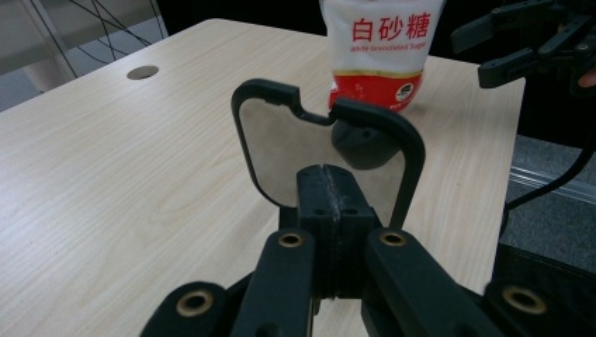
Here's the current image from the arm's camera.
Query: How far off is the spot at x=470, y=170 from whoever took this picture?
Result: 29.4 cm
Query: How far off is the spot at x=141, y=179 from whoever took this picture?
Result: 30.9 cm
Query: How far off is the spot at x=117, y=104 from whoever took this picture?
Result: 41.6 cm
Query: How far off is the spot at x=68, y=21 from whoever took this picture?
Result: 120.7 cm
